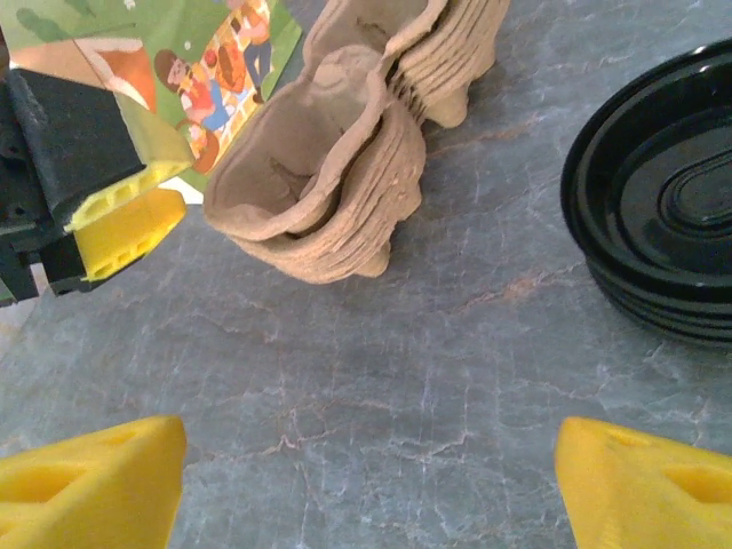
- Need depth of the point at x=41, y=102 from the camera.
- approx. 16.2 centimeters
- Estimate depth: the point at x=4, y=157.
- approx. 15.7 centimeters
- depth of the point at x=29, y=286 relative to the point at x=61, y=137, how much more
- approx. 2.9 centimeters
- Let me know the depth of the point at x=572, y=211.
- approx. 15.5 centimeters
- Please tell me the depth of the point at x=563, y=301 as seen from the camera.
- approx. 20.1 centimeters
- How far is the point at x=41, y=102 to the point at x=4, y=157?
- approx. 2.4 centimeters
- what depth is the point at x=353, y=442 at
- approx. 22.6 centimeters
